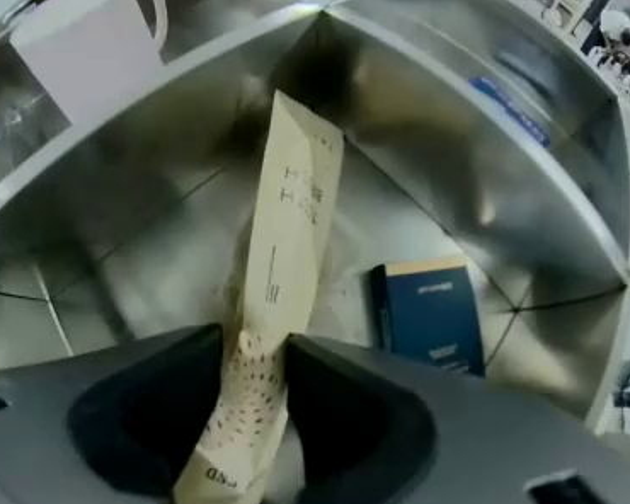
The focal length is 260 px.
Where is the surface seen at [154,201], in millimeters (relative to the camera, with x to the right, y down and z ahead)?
(-87, -25, 120)

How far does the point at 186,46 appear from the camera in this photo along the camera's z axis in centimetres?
16.7

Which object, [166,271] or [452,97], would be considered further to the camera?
[166,271]

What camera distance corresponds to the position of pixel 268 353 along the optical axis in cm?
11.1

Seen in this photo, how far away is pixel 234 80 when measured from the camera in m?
0.10

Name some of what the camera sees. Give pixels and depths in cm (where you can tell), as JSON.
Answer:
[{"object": "dark blue booklet", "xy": [433, 312], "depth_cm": 12.4}, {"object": "long tan paper packet", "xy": [278, 259]}]

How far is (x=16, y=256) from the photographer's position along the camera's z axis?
69 millimetres

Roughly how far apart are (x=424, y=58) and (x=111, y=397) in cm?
15.8

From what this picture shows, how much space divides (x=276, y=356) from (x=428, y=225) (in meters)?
0.11

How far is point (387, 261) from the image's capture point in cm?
14.7

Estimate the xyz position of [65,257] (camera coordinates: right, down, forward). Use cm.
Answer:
(-12.9, 1.0, 9.7)

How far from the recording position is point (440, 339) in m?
0.12

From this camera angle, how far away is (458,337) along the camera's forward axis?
12.4 centimetres

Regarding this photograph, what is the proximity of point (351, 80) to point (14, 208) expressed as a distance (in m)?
0.17

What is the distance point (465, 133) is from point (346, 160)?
74 millimetres

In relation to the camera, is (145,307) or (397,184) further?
(397,184)

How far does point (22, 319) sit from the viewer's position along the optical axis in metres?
0.10
